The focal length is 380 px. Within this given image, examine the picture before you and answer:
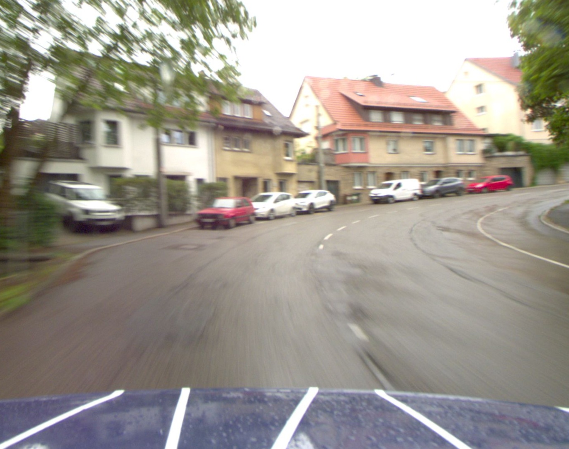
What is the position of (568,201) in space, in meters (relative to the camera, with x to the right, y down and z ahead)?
(13.37, -1.25, 22.91)

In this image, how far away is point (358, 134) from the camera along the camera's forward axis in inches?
1395

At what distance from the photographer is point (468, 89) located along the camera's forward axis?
55.3m

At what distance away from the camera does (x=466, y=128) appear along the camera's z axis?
42875mm

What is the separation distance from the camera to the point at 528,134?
5012cm

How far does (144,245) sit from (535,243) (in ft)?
36.9

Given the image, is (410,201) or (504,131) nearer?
(410,201)

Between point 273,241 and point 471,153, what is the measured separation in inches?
1388

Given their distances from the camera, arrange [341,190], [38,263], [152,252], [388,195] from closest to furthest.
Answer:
[38,263]
[152,252]
[388,195]
[341,190]

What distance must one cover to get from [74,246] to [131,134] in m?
10.2

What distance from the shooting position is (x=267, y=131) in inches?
1060

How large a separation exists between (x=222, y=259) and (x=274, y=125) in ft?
66.2

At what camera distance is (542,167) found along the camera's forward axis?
44.4 m

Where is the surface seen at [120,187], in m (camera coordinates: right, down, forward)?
(-7.35, -1.63, 15.65)

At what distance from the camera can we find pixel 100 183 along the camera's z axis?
724 inches

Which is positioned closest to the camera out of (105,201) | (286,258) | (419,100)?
(286,258)

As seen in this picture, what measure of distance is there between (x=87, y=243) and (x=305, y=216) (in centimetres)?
1407

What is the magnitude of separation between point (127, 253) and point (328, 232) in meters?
7.88

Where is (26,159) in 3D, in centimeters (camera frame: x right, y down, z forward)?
(-1251, -314, 1582)

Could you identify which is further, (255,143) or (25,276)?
(255,143)

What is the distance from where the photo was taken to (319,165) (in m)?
33.0

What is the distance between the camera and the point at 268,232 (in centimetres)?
1567

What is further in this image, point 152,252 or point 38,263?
point 152,252
